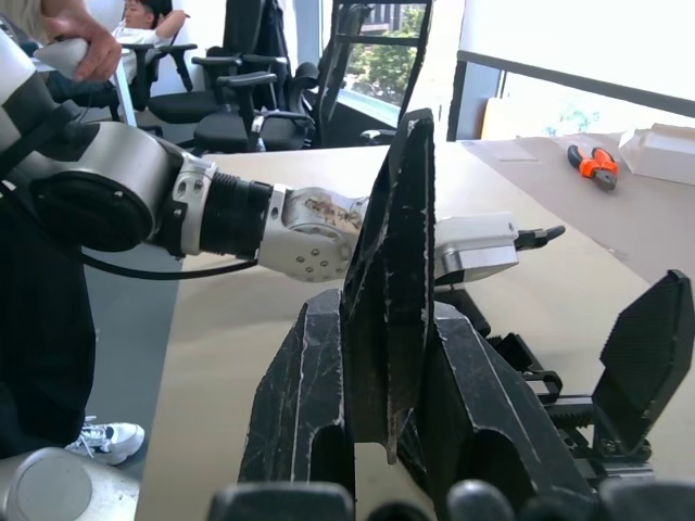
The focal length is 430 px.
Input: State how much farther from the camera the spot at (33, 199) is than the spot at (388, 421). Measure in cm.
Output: 16.3 centimetres.
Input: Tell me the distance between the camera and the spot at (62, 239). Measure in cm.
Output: Around 25.9 centimetres.
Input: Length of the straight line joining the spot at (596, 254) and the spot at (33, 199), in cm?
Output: My estimate is 45.9 centimetres.
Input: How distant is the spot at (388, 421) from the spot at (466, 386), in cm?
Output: My estimate is 2.2 centimetres.
